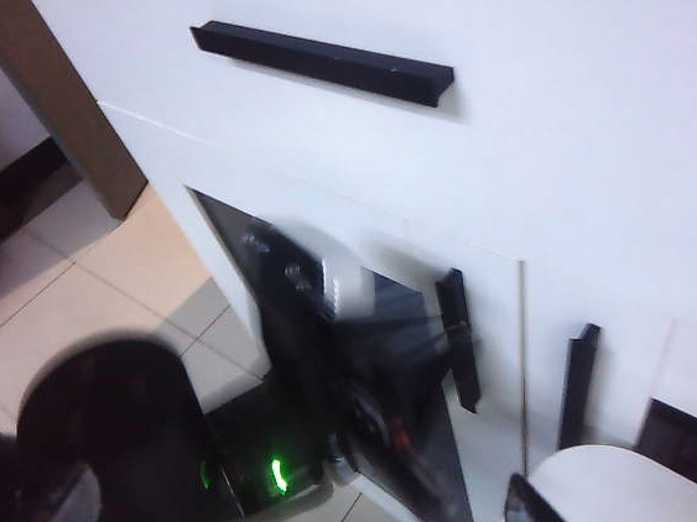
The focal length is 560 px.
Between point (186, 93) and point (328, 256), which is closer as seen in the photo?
point (328, 256)

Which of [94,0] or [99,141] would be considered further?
[99,141]

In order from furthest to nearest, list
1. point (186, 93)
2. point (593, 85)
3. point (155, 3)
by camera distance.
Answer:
point (186, 93) → point (155, 3) → point (593, 85)

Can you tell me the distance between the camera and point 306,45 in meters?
0.248

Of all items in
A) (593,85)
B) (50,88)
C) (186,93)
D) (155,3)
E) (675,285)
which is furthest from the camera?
(50,88)

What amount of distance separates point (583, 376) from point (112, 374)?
22.3cm

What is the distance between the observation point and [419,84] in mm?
216

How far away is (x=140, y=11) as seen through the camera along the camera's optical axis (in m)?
0.322

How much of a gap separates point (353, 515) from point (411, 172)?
97.3cm

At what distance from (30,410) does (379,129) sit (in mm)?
190

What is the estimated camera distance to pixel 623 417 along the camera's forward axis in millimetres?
311

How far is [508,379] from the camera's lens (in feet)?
1.191

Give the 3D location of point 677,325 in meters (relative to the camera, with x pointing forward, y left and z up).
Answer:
(0.237, -0.138, -0.027)

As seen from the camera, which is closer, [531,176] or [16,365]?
[531,176]

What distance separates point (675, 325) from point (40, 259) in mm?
1785

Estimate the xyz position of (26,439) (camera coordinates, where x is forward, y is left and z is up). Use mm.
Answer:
(211, 120, -67)

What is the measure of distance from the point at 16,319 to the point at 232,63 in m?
1.509

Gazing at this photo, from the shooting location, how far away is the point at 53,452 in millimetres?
206

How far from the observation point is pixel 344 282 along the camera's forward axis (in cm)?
23.9

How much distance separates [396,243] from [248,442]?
0.139 m

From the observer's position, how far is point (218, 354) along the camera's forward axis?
130.8 centimetres

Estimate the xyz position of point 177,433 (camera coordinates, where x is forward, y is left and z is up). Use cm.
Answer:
(21.9, 6.6, -6.7)

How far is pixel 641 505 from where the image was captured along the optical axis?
29.3 centimetres
